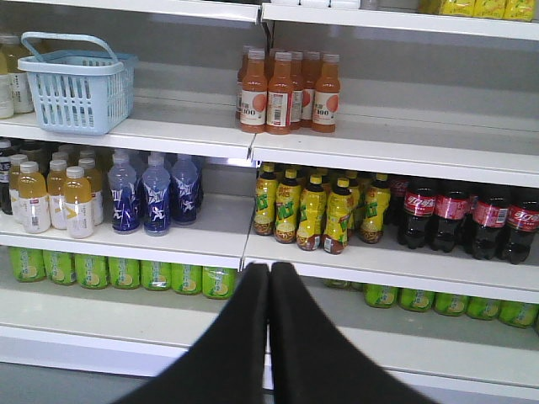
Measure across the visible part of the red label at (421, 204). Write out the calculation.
Actual size ≈ 6.8 cm
Endpoints: (404, 202), (434, 207)
Size in pixels = sqrt((434 - 404)^2 + (207 - 202)^2) = 30 px
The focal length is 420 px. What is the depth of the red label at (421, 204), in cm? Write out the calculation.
Distance from the camera = focal length * actual size / size in pixels = 420 * 6.8 / 30 = 95.2 cm
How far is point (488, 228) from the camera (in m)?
1.09
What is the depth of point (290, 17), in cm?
79.0
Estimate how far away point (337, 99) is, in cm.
94.4
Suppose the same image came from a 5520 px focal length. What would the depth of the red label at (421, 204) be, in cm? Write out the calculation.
Distance from the camera = focal length * actual size / size in pixels = 5520 * 6.8 / 30 = 1251.2 cm
